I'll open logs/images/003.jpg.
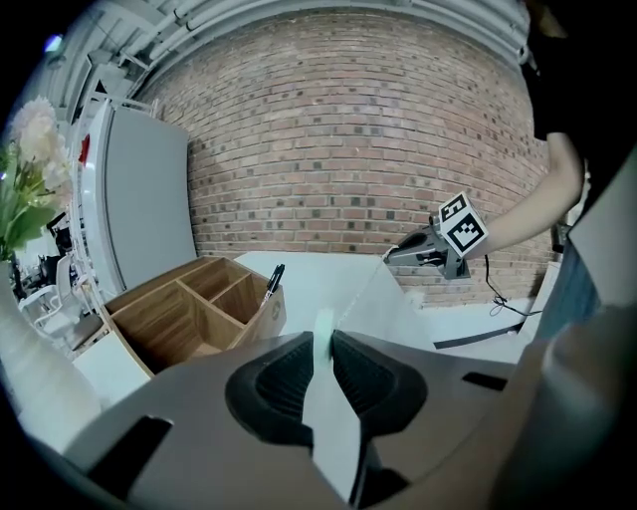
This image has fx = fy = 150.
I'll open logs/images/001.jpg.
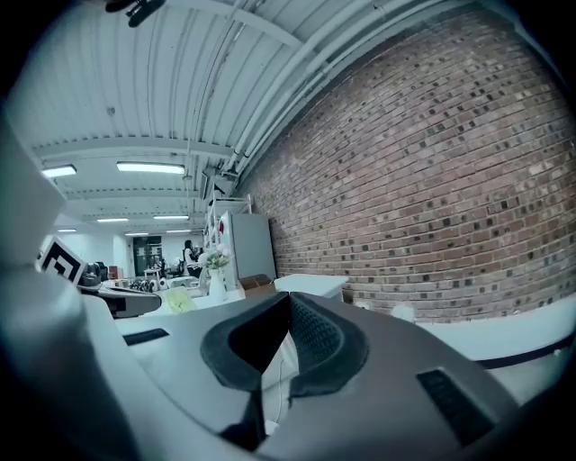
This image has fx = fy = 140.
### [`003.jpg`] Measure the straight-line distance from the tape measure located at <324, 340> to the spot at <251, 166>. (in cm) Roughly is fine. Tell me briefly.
Estimated: 88 cm.

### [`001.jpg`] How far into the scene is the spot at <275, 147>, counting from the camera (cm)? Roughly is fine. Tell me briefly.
I'd estimate 173 cm.

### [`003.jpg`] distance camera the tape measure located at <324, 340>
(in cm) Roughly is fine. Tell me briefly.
10 cm from the camera.

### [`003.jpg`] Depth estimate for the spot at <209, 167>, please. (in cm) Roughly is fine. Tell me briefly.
Close to 71 cm.

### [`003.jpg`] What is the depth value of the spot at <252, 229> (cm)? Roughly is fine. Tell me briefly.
Close to 80 cm.

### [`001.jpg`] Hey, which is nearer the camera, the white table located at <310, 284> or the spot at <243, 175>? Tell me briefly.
The white table located at <310, 284> sits closer.

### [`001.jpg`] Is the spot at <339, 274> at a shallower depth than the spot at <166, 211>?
Yes

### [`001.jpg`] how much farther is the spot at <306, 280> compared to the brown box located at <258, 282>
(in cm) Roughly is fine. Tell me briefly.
The gap is 18 cm.

